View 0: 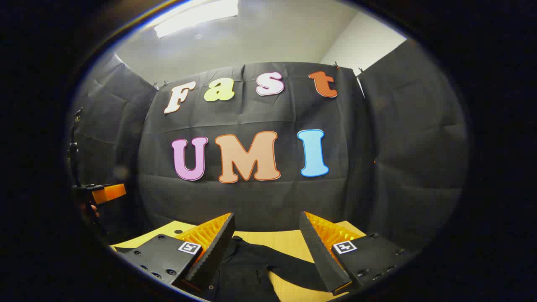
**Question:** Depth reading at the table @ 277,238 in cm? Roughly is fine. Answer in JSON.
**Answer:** {"result_cm": 59}

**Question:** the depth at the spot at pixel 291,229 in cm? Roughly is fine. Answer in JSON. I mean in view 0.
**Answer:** {"result_cm": 69}

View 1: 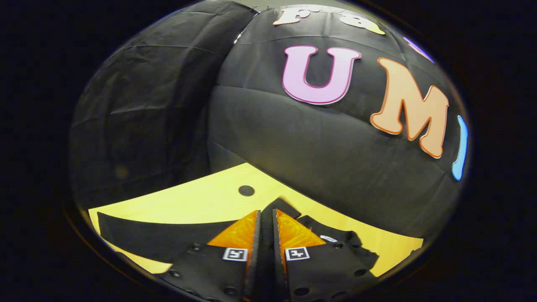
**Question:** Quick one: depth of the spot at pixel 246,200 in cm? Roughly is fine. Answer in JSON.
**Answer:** {"result_cm": 35}

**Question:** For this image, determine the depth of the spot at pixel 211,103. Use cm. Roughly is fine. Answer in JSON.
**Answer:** {"result_cm": 66}

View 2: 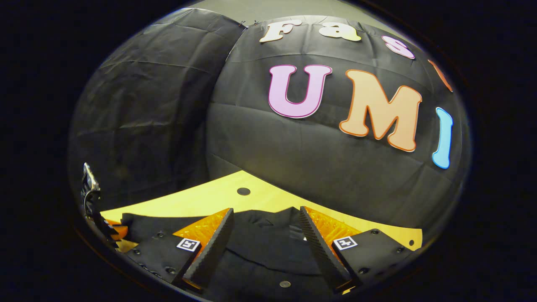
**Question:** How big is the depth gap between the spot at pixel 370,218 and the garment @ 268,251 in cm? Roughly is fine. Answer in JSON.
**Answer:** {"result_cm": 20}

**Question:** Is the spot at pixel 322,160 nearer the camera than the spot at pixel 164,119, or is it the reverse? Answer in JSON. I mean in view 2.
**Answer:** {"result": "spot at pixel 322,160"}

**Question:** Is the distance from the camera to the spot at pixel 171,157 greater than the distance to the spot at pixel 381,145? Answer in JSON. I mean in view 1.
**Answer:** {"result": true}

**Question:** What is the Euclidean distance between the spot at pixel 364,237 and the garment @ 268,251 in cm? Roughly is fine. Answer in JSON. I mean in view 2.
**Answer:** {"result_cm": 23}

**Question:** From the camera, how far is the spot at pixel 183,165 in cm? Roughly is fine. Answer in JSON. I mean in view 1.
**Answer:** {"result_cm": 76}

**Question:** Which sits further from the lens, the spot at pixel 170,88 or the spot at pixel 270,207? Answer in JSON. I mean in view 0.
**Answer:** {"result": "spot at pixel 170,88"}

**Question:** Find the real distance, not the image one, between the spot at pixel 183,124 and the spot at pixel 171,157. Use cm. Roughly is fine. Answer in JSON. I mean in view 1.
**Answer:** {"result_cm": 23}

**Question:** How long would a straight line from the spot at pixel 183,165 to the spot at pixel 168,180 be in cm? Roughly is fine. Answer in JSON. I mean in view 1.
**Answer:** {"result_cm": 16}

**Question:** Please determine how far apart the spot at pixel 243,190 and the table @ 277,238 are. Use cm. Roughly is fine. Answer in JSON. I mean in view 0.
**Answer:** {"result_cm": 34}

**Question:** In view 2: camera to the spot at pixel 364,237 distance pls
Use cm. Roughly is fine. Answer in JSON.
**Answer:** {"result_cm": 6}

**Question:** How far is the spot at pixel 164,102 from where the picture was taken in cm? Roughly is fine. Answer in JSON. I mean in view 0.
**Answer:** {"result_cm": 84}

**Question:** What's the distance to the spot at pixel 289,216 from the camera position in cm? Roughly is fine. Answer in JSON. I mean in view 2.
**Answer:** {"result_cm": 36}

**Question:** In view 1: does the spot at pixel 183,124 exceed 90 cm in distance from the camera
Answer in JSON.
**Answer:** {"result": false}

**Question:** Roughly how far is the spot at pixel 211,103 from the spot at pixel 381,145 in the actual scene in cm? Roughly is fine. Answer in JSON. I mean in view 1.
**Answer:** {"result_cm": 81}

